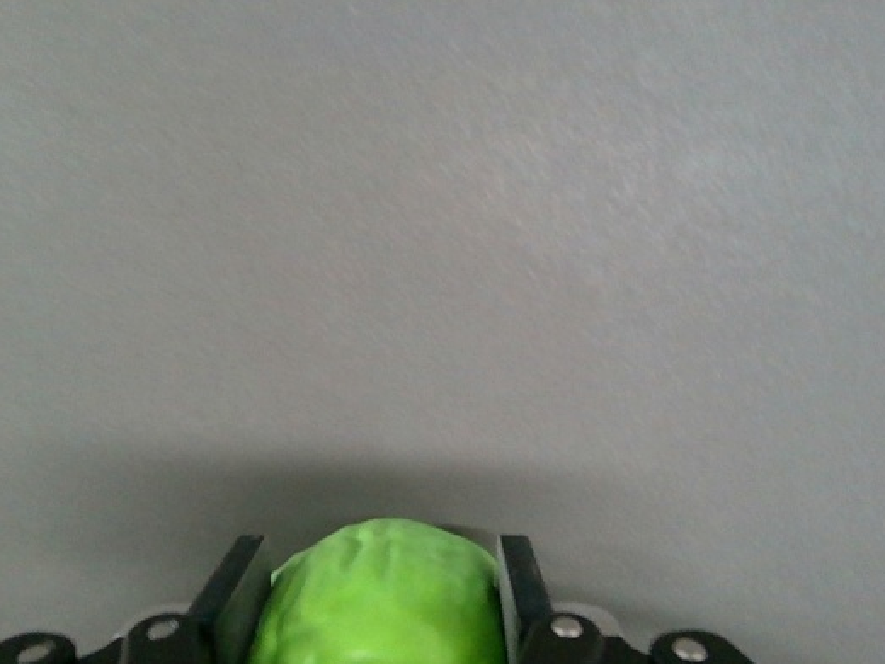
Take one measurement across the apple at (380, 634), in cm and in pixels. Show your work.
Real size ≈ 5.0 cm
Edges: (256, 634), (502, 634)
Size in the image = 502 - 256 = 246 px
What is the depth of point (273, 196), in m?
0.187
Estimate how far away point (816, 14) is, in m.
0.173
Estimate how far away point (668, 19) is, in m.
0.177
